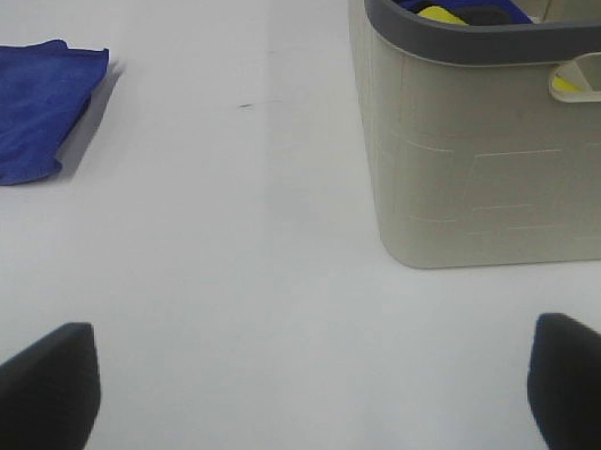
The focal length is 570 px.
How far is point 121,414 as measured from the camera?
0.372m

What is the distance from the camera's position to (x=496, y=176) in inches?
13.05

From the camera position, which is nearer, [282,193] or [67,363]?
[67,363]

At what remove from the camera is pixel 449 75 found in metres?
0.269

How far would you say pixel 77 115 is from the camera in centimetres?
54.1

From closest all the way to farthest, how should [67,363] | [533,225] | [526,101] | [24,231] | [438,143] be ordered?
[67,363] → [526,101] → [438,143] → [533,225] → [24,231]

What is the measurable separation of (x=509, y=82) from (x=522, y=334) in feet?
0.641

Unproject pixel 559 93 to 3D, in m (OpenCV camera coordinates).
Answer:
(0.127, -0.064, 0.276)

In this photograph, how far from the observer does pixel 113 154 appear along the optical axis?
0.524 metres

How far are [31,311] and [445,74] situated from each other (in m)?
0.336

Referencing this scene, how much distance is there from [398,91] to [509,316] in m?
0.194

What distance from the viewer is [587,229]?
38.0cm

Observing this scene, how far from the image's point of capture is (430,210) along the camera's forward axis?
14.34 inches

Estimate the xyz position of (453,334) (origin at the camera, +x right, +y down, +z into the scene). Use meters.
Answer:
(0.106, 0.076, 0.394)

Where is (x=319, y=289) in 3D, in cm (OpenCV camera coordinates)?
(1.4, 4.8, 42.2)

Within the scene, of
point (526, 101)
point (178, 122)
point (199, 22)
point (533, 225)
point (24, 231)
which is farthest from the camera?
point (199, 22)

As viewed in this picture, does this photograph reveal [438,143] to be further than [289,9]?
No

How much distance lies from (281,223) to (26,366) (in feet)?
1.209

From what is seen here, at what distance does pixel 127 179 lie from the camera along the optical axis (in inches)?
19.80

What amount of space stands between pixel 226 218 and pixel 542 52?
0.933 feet

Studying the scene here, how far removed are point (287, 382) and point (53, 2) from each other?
0.573 metres

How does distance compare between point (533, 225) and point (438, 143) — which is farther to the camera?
point (533, 225)

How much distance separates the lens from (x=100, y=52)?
593 millimetres
